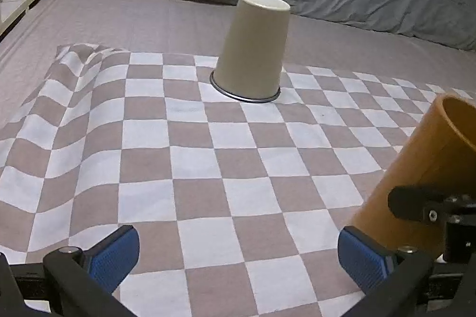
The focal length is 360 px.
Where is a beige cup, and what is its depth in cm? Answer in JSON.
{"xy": [248, 70], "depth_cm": 37.5}
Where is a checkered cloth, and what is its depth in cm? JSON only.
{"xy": [238, 196], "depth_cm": 26.7}
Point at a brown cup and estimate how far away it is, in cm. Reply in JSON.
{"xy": [459, 149], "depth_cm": 15.7}
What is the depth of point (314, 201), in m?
0.28
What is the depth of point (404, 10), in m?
1.11
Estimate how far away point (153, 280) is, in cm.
19.8
